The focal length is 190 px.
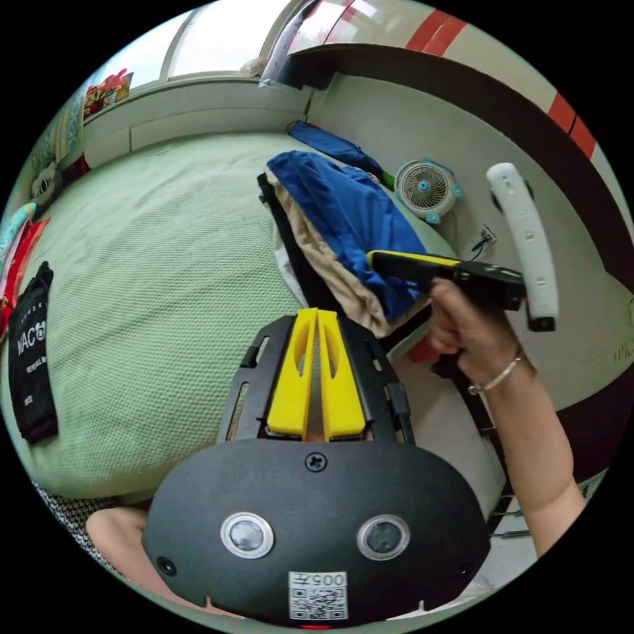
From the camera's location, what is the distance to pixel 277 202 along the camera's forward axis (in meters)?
0.35
